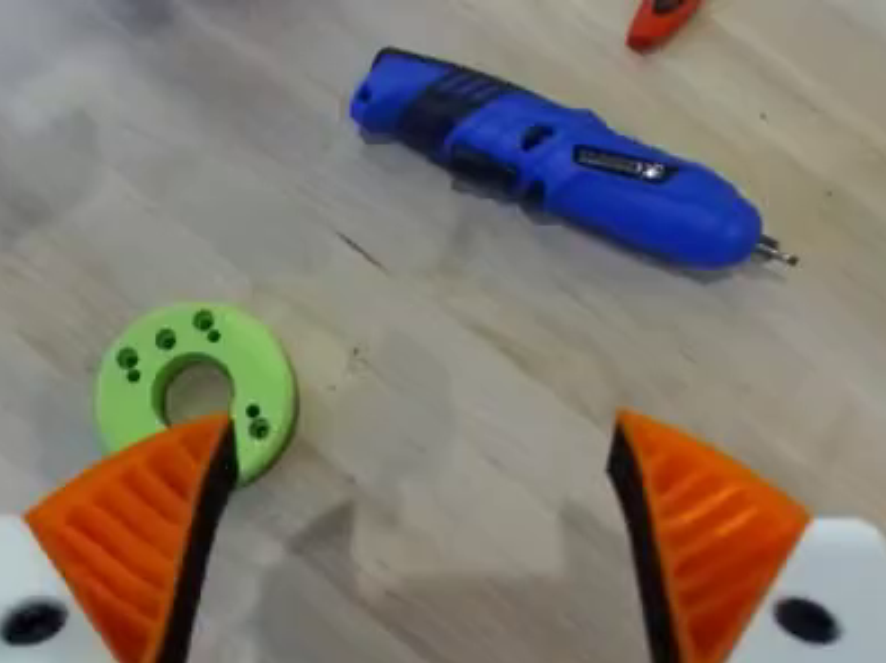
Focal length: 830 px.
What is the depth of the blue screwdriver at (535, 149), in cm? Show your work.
True span ≈ 19.6 cm
Endpoints: (363, 77), (757, 243)
Span in the image = √((757 − 363)² + (243 − 77)²) = 428 px
Depth = focal length × true span ÷ span in the image = 830 × 19.6 ÷ 428 = 38.0 cm
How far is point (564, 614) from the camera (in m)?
0.364
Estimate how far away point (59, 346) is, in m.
0.382
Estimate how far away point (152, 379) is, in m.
0.358
